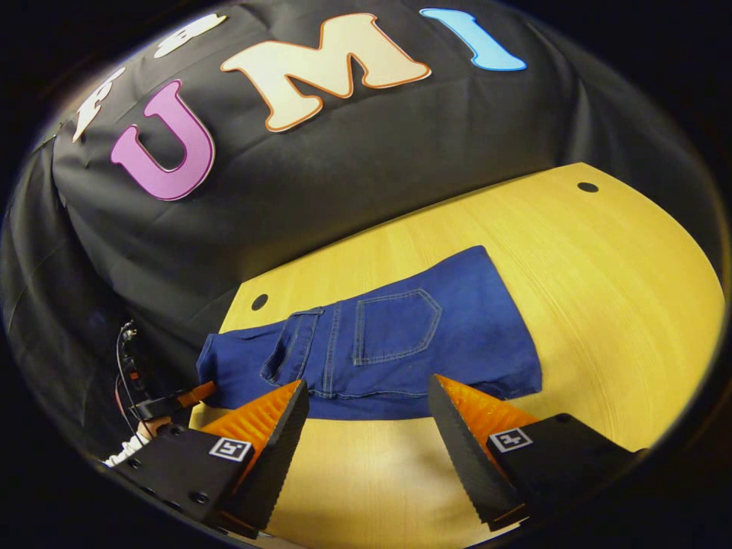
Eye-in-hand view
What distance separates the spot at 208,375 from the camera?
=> 0.414m from the camera.
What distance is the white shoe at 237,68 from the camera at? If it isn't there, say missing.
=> missing
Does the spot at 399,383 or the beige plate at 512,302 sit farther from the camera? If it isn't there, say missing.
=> missing
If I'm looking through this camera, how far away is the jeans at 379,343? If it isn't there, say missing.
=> 0.306m.
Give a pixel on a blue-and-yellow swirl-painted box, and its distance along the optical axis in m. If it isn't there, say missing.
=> missing
